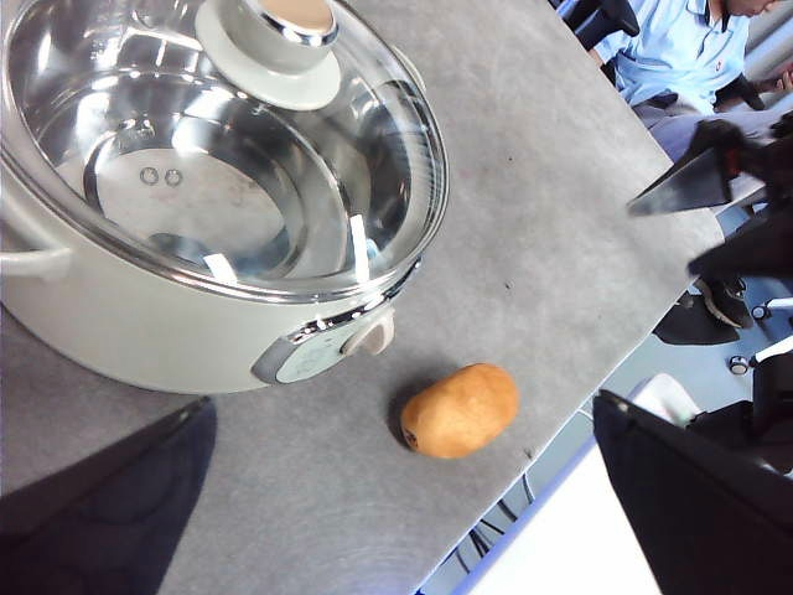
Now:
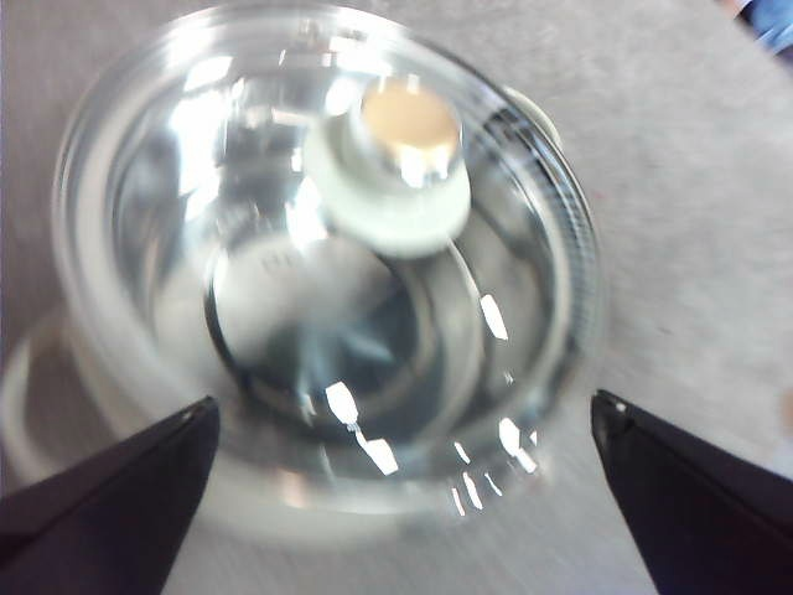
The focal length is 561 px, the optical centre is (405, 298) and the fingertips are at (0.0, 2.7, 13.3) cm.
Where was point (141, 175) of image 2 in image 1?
[45, 42]
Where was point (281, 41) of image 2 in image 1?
out of view
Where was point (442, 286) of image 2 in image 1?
[317, 211]
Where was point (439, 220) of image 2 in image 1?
[311, 91]
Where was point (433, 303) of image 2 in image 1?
[308, 228]
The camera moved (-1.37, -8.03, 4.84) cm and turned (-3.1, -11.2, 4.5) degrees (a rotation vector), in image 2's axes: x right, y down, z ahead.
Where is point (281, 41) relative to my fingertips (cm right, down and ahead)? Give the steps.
Match in image 1: out of view, so can't triangulate
Estimated depth ~ 28.4 cm
Right of the camera = (x - centre x) * depth / focal length = (281 - 405) * 28.4 / 561 = -6.3 cm
Down from the camera = (y - centre y) * depth / focal length = (41 - 298) * 28.4 / 561 = -13.0 cm
Offset = (right, down, depth) - fingertips = (-6.3, -13.0, 28.4) - (0.0, 2.7, 13.3) = (-6.3, -15.7, 15.1) cm
If I closed now, would that point be between the fingertips? no
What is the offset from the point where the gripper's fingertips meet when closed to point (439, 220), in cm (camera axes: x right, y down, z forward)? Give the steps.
Match in image 1: (311, 91)
Lens distortion: small
With the camera's turn undone = (311, 91) rotated by (3.1, 11.2, -4.5) degrees = (403, 63)
Shift in y = 63 - 220 = -157 px
Pixels from centre = 63 - 298 = -235 px
Depth = (focal length * move down - pixels from centre * move ahead) / shift = (561 * (-8.03) - (-235) * 4.84) / (-157) = (-4504.83 - (-1137.4)) / (-157) = -3367.43 / (-157) = 21.4 cm
Right of the camera = (x - centre x) * depth / focal length = (439 - 405) * 21.4 / 561 = 1.3 cm
Down from the camera = (y - centre y) * depth / focal length = (220 - 298) * 21.4 / 561 = -3.0 cm
Offset = (right, down, depth) - fingertips = (1.3, -3.0, 21.4) - (0.0, 2.7, 13.3) = (1.3, -5.7, 8.1) cm
If I closed now, would that point be between the fingertips? no
